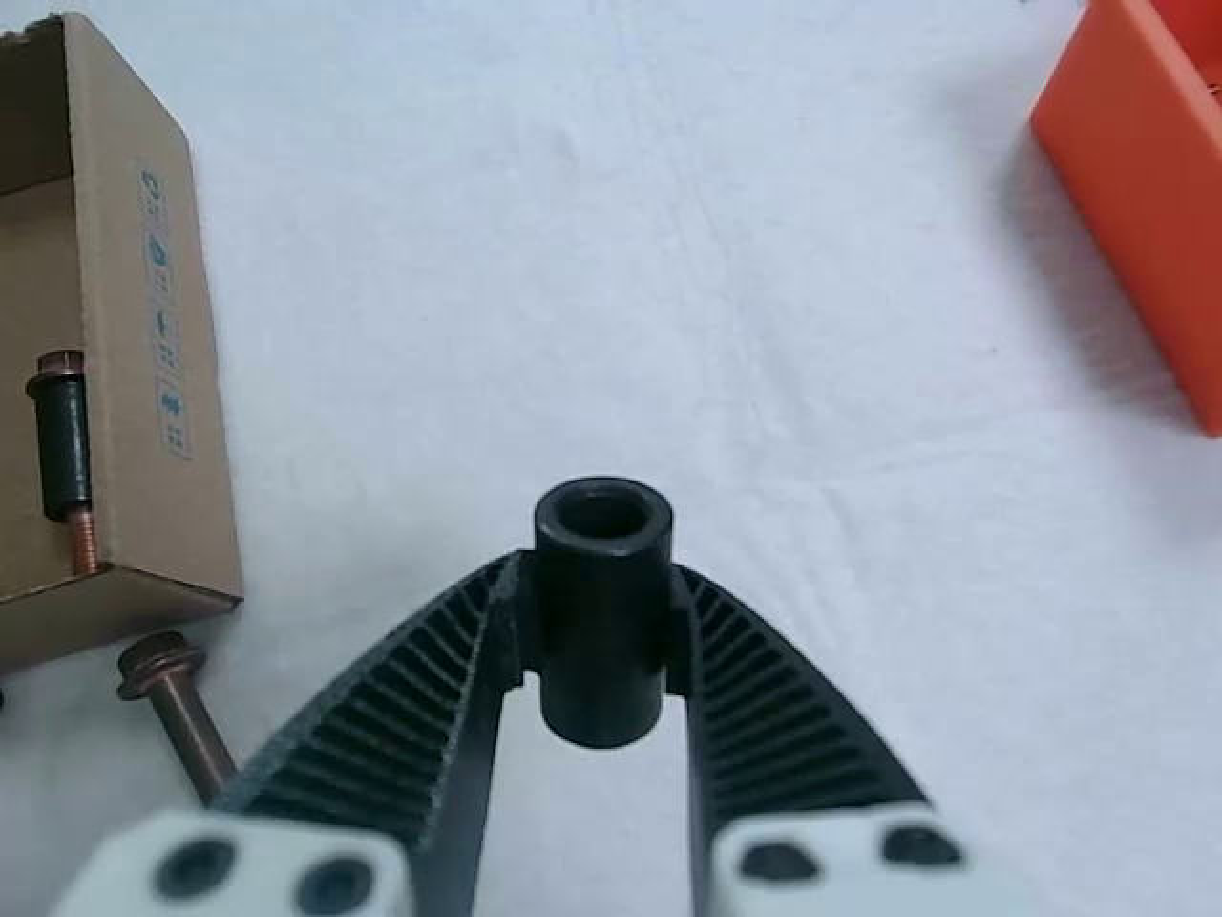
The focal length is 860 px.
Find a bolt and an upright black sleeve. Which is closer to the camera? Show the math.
Bolt: at (178, 717), depth ≈ 20.7 cm
Upright black sleeve: at (604, 608), depth ≈ 12.6 cm
Comparison: 12.6 < 20.7
Answer: upright black sleeve
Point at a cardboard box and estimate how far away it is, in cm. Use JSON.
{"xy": [119, 344], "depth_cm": 19.8}
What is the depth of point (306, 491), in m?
0.231
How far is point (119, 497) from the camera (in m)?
0.182
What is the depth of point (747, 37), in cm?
25.9
